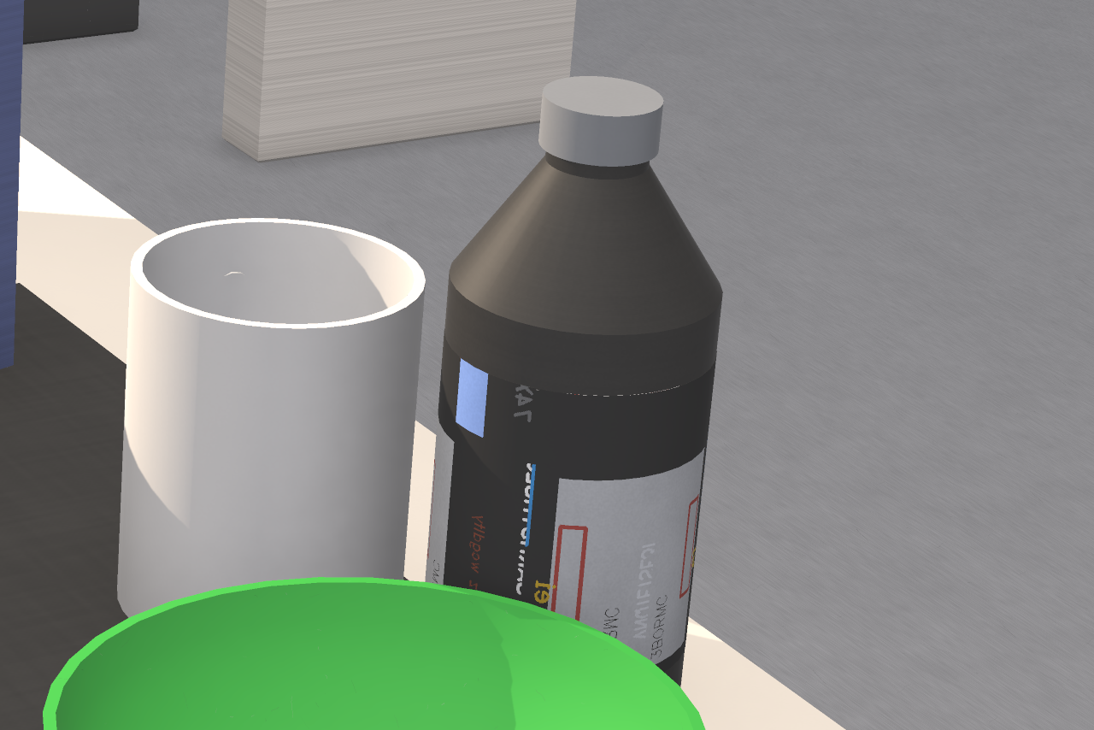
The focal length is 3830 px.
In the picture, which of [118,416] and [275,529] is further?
[118,416]

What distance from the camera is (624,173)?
942mm

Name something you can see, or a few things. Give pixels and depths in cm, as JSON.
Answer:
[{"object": "bottle", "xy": [579, 384], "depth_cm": 93.9}]

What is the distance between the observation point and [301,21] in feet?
12.315

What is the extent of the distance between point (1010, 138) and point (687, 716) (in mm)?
3183

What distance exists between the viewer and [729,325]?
11.485 ft

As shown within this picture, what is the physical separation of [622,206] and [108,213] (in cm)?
39.6

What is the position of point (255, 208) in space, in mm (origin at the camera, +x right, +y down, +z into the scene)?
(-280, -151, 3678)

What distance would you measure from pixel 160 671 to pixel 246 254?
14.6 centimetres

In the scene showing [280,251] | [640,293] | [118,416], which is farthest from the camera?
[118,416]

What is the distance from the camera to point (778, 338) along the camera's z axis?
11.423 ft

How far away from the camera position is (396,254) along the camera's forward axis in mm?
1022

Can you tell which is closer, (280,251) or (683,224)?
(683,224)

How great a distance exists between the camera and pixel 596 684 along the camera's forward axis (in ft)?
3.098

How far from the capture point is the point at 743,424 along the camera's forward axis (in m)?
3.295

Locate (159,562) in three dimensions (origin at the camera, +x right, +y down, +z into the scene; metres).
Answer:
(-0.102, 0.052, 1.004)

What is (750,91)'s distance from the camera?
13.524 ft

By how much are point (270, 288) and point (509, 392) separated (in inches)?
4.81
